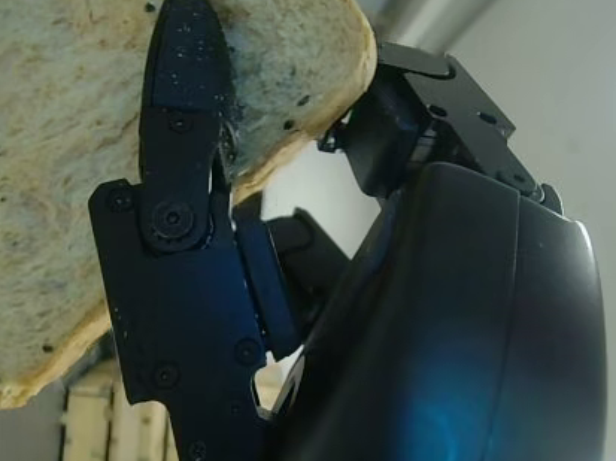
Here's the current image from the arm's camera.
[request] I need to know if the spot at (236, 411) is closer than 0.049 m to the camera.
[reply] No.
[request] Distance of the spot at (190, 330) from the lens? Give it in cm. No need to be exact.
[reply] Approx. 7 cm.
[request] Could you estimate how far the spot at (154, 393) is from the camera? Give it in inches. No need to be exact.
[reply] Approx. 3 in.
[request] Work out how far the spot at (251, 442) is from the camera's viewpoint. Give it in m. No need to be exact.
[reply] Approx. 0.07 m.
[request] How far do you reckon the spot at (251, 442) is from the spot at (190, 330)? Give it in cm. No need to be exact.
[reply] Approx. 2 cm.
